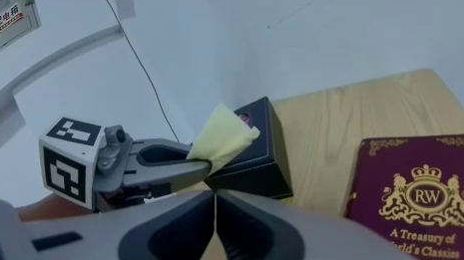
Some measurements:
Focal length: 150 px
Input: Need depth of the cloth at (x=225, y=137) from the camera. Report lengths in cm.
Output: 17.6
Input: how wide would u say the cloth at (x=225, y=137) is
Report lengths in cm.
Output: 5.5
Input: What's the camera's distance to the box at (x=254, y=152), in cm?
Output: 20.7
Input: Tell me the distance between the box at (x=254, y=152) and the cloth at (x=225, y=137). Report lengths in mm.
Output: 61
